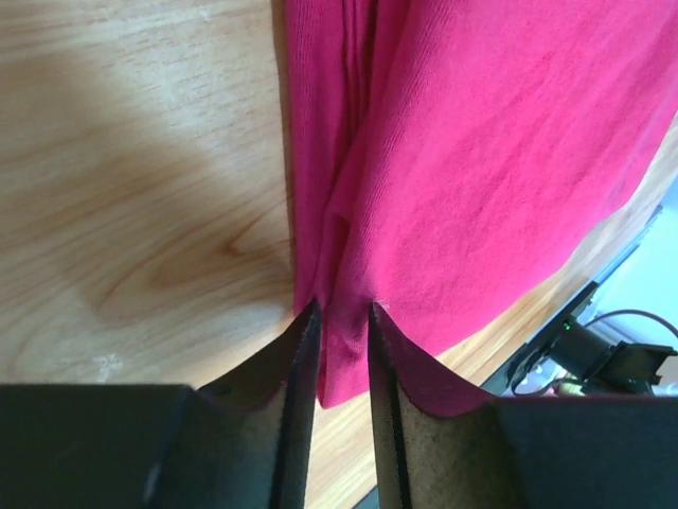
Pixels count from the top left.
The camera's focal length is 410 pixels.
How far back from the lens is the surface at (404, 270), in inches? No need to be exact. Approximately 7 inches.
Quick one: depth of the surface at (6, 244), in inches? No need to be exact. Approximately 3 inches.
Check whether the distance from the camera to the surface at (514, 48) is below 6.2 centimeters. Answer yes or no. No.
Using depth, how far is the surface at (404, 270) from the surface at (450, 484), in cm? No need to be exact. Approximately 12 centimeters.
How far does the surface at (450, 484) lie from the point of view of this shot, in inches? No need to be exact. Approximately 2 inches.
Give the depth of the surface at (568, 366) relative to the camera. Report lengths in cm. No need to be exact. Approximately 54 centimeters.
